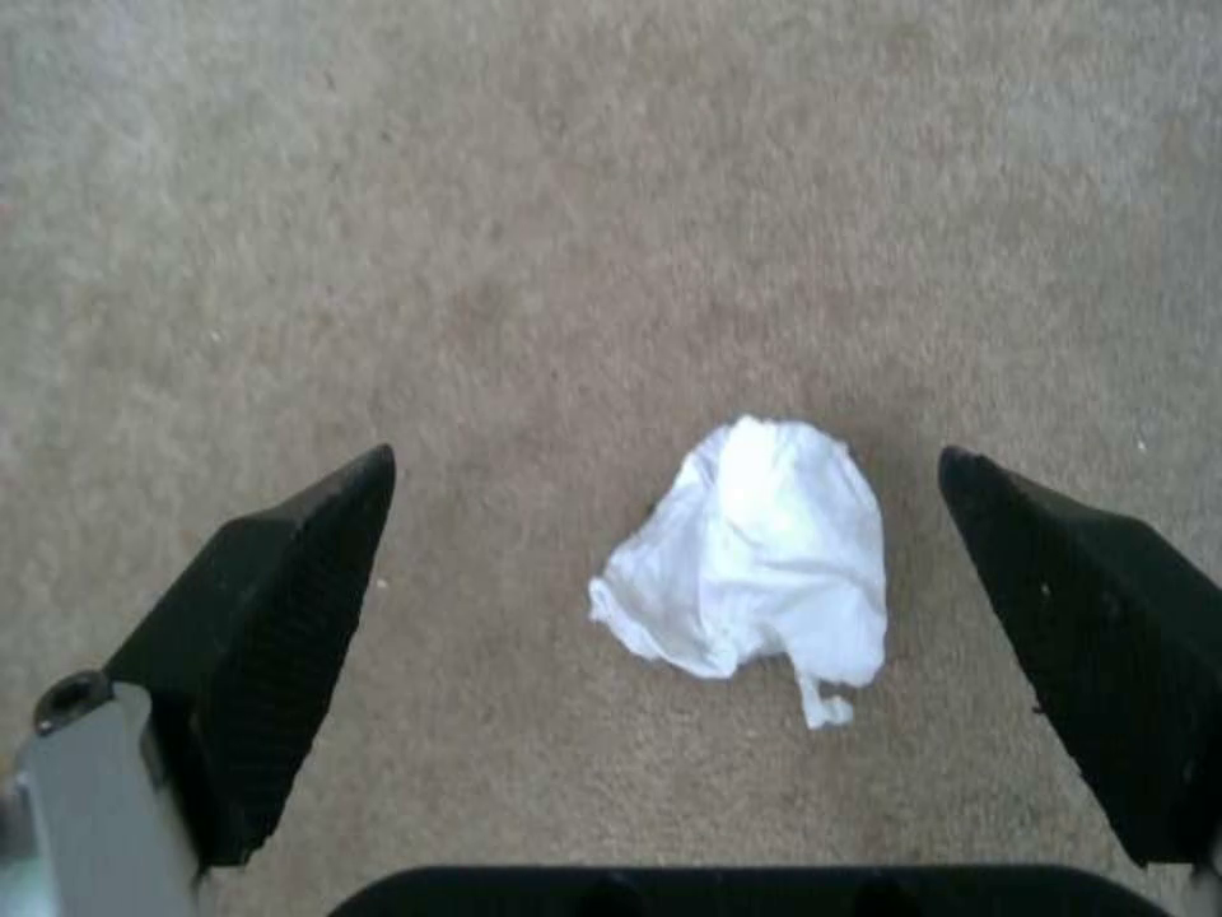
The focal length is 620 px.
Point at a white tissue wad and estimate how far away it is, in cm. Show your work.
Position in the image: (751, 554)
Opposite edges: (653, 510), (886, 608)
Apparent span = √((886 - 653)² + (608 - 510)²) = 253 px
True span ≈ 8.4 cm
Distance = focal length × true span / apparent span = 620 × 8.4 / 253 = 20.6 cm
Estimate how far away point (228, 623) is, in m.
0.07
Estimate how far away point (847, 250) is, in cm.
26.2
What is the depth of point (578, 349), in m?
0.26
